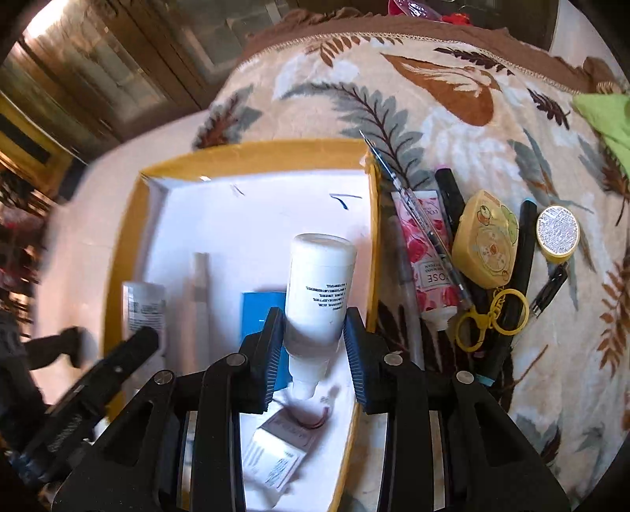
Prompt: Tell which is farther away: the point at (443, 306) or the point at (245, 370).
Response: point at (443, 306)

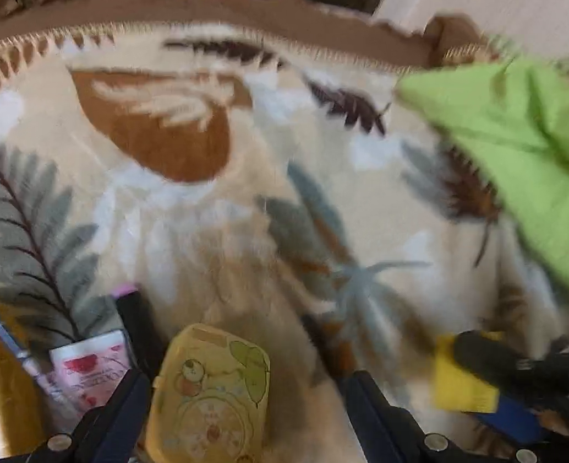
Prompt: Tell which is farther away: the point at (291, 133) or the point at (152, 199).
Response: point at (291, 133)

